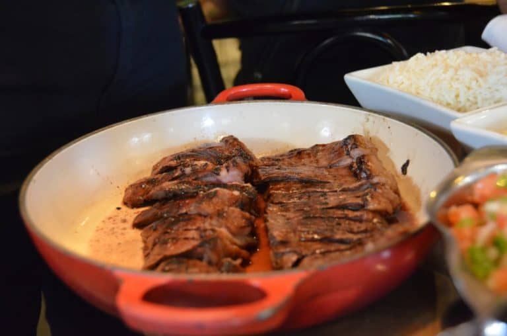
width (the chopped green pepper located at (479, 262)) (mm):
11
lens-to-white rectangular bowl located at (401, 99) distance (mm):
559
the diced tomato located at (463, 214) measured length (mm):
18
